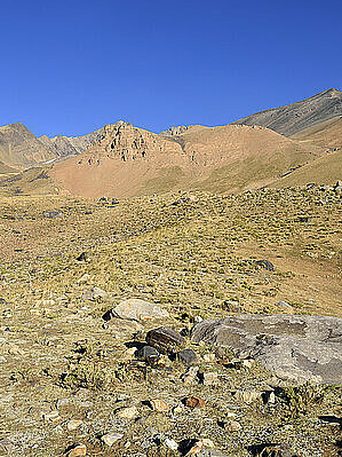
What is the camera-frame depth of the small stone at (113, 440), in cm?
608.4
